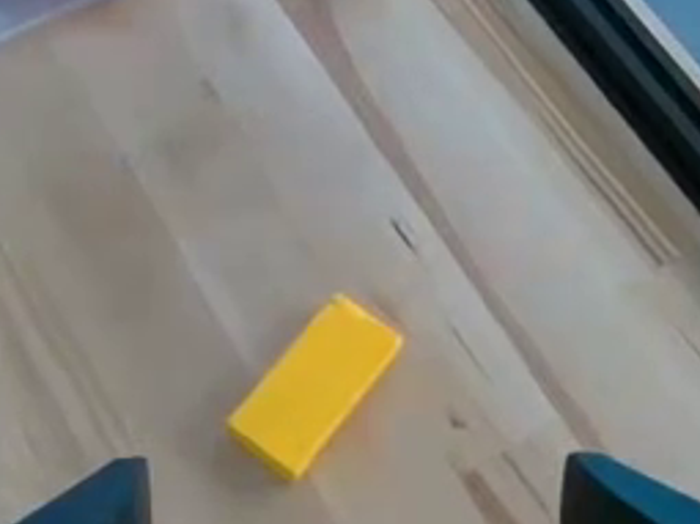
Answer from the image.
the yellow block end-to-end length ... 6.2 cm
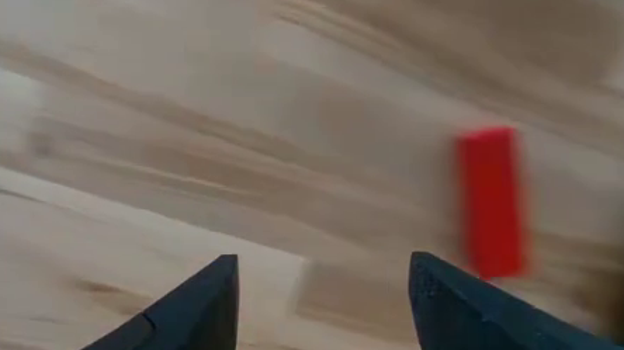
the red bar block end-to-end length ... 7.8 cm
